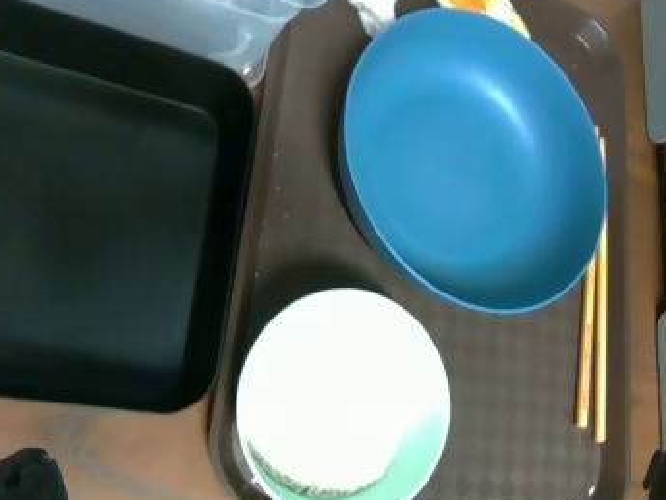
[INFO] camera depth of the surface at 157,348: 13.1 inches.
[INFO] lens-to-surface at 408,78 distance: 16.5 inches.
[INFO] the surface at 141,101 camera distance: 14.1 inches.
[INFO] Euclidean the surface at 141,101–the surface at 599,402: 14.5 inches.
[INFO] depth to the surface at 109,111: 13.8 inches.
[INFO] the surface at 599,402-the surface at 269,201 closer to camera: The surface at 269,201.
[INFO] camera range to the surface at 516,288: 15.8 inches.
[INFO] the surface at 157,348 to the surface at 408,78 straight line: 9.3 inches.
